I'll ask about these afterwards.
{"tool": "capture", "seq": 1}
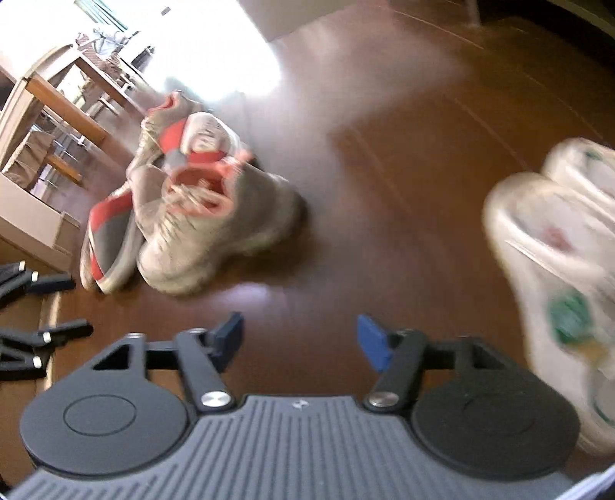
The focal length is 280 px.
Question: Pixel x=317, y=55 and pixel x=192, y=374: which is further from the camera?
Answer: pixel x=317, y=55

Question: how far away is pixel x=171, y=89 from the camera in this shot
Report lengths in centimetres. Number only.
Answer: 87.4

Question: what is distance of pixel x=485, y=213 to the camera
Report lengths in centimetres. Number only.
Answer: 22.1

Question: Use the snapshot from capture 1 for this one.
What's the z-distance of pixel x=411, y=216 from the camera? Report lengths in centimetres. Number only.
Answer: 25.6

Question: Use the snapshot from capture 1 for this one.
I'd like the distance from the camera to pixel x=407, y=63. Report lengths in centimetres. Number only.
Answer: 35.5

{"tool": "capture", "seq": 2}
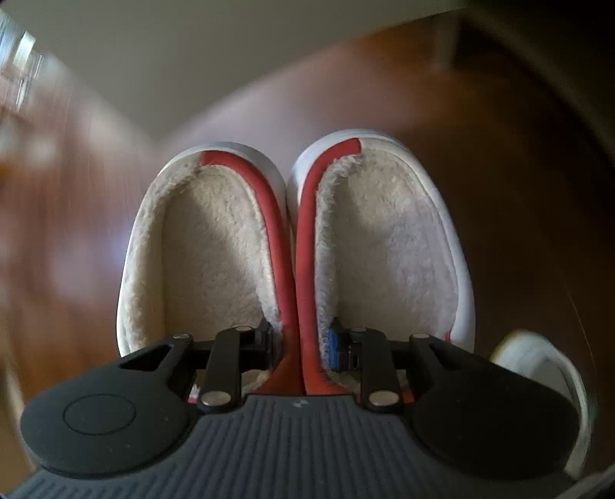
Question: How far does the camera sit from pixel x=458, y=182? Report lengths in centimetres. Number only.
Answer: 24.5

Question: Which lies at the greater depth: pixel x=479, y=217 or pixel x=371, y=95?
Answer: pixel x=371, y=95

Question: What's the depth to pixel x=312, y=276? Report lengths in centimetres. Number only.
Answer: 12.3

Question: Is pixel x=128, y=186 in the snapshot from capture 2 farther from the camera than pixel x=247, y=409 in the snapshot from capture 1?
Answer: yep

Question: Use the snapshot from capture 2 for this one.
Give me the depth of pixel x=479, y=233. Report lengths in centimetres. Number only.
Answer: 23.2

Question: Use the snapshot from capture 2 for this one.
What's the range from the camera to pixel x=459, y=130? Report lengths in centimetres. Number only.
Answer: 25.3

